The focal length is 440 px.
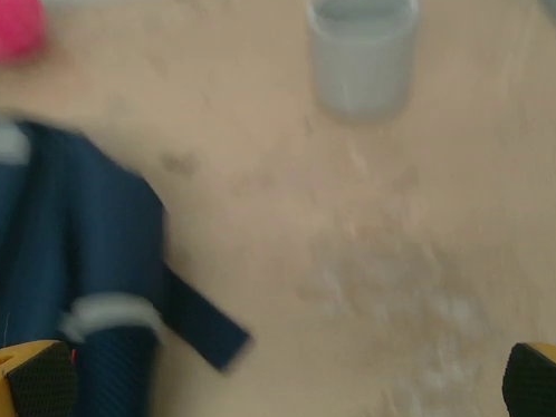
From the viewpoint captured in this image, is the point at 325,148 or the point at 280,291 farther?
the point at 325,148

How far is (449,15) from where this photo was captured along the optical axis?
38.9cm

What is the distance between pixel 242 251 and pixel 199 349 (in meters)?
0.064

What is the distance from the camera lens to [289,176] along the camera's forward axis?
0.995ft

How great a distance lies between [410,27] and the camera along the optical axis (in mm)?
275

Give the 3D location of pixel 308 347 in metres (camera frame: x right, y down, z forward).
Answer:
(0.016, 0.074, 0.233)

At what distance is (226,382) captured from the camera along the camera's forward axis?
0.228 metres

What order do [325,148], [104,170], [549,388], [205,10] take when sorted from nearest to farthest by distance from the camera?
[549,388] → [104,170] → [325,148] → [205,10]

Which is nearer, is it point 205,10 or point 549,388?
point 549,388

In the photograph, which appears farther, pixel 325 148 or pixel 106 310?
pixel 325 148

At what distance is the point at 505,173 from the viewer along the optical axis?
281 millimetres

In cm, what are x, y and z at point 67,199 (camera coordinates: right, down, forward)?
(-11.5, -0.5, 24.1)

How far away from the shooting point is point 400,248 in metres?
0.260

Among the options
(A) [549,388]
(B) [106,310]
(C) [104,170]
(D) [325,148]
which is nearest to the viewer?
(A) [549,388]

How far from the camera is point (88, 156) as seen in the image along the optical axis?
256mm

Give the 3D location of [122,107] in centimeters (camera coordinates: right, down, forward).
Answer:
(-13.2, -8.6, 37.3)

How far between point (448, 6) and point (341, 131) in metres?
0.186

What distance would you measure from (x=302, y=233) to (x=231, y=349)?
0.082 metres

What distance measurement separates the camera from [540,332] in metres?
0.221

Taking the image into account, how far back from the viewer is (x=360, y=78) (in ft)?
0.959

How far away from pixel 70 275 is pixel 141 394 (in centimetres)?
6.9

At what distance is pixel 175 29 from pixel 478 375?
0.394 metres

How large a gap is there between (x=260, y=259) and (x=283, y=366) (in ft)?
0.216
